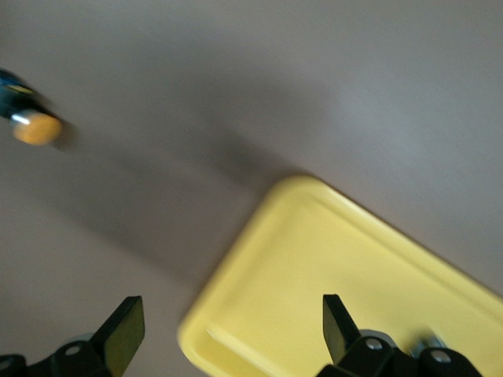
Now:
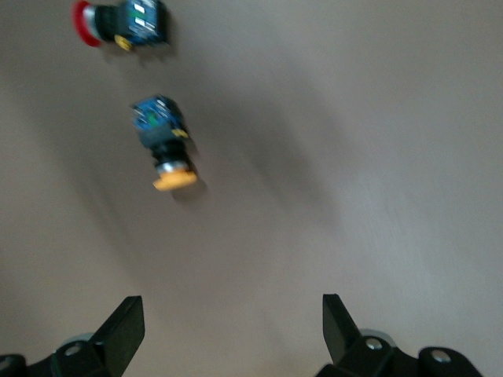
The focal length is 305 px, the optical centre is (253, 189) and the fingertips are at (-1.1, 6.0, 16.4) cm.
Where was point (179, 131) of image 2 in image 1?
[17, 88]
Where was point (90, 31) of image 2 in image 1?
out of view
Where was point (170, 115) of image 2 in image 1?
[3, 80]
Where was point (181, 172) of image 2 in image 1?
[39, 121]
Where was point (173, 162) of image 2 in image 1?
[21, 112]
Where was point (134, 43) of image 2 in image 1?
out of view
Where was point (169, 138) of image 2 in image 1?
[12, 99]
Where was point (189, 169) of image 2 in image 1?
[48, 116]
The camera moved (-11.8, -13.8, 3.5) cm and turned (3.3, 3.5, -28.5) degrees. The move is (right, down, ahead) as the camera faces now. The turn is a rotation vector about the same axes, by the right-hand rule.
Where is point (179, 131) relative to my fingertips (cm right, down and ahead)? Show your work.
Same point in image 1: (17, 88)
Lens distortion: small
Corrected for the turn = (17, 88) rotated by (-3.3, -3.5, 28.5) degrees = (69, -3)
Parallax in y = -3 - 131 = -134 px
Pixels from centre = -3 - 189 = -192 px
Depth = (focal length × move down - pixels from centre × move ahead) / parallax = (305 × (-13.8) - (-192) × 3.5) / (-134) = (-4209 - (-672)) / (-134) = -3537 / (-134) = 26.4 cm
Right of the camera = (x - centre x) × depth / focal length = (179 - 253) × 26.4 / 305 = -6.4 cm
Down from the camera = (y - centre y) × depth / focal length = (131 - 189) × 26.4 / 305 = -5.0 cm
From the fingertips = (right, down, depth) - fingertips = (-6.4, -5.0, 26.4) - (-1.1, 6.0, 16.4) = (-5.3, -11.0, 10.0) cm
Between the fingers? no
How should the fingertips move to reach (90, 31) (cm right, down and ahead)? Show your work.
Same point in image 1: out of view, so can't triangulate
Depth ≈ 27.1 cm
Right of the camera ≈ -14.6 cm
Down from the camera ≈ -14.2 cm
From the fingertips = (right, down, depth) - fingertips = (-14.6, -14.2, 27.1) - (-1.1, 6.0, 16.4) = (-13.5, -20.2, 10.7) cm
Between the fingers? no
